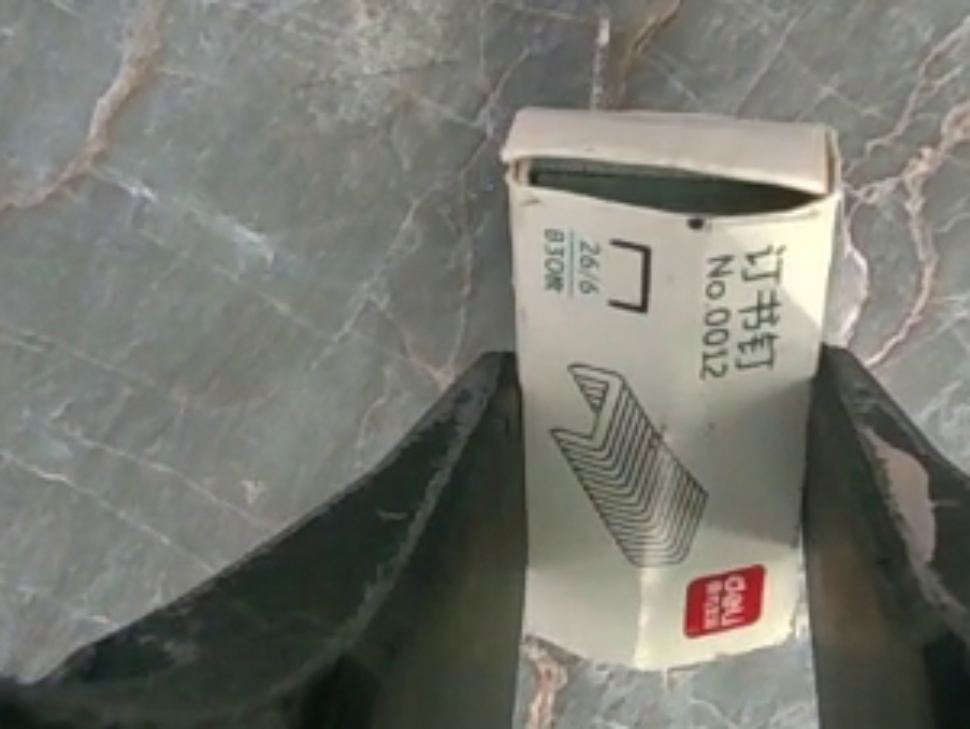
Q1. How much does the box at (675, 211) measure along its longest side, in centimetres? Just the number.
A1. 5.7

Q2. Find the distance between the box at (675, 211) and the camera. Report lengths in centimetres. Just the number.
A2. 12.5

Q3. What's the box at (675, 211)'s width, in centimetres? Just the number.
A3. 2.7

